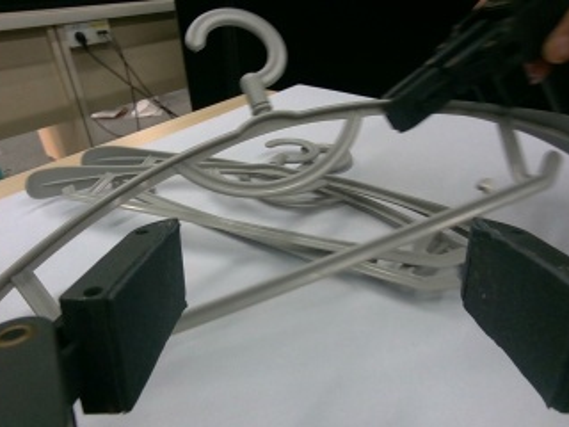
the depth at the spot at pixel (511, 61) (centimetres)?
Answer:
21.2 centimetres
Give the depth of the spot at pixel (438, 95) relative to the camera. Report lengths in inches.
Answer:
9.5 inches
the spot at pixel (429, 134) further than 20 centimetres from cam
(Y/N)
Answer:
Y
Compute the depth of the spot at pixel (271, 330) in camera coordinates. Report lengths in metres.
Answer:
0.237 metres
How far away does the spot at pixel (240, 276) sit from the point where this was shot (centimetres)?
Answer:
27.8 centimetres
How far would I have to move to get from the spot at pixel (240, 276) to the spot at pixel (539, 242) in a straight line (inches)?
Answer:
8.6 inches
